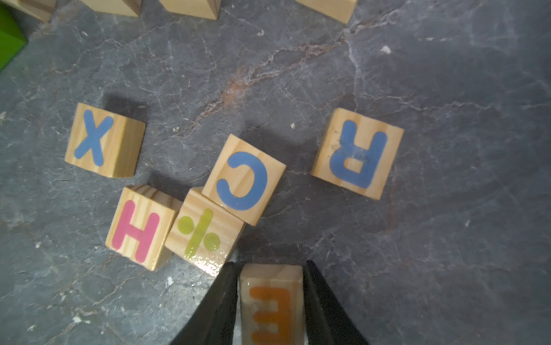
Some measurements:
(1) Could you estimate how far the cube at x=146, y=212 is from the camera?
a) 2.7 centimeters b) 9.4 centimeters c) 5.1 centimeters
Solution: b
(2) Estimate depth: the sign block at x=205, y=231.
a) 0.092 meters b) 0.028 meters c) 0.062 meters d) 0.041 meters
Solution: a
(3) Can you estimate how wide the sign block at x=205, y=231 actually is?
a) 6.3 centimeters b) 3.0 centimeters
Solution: b
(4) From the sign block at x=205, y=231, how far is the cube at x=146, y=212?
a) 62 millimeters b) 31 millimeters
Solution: b
